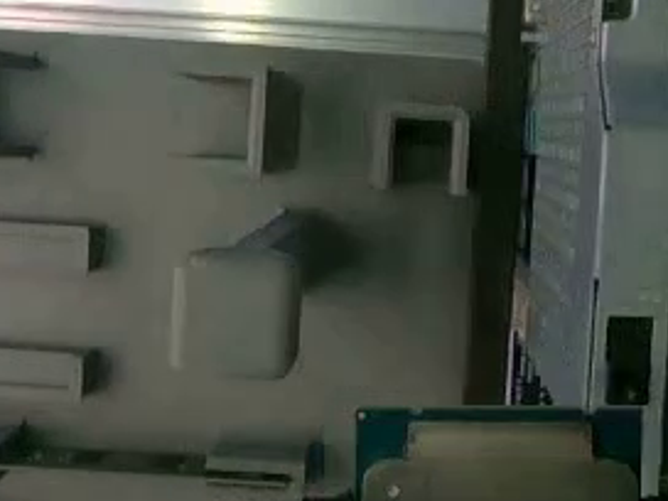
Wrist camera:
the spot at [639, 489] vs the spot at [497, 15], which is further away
the spot at [497, 15]
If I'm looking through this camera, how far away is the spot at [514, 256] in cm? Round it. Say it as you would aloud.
thirty-six centimetres
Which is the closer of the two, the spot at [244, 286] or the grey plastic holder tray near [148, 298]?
the spot at [244, 286]
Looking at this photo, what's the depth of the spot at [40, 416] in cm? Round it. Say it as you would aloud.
thirty-nine centimetres
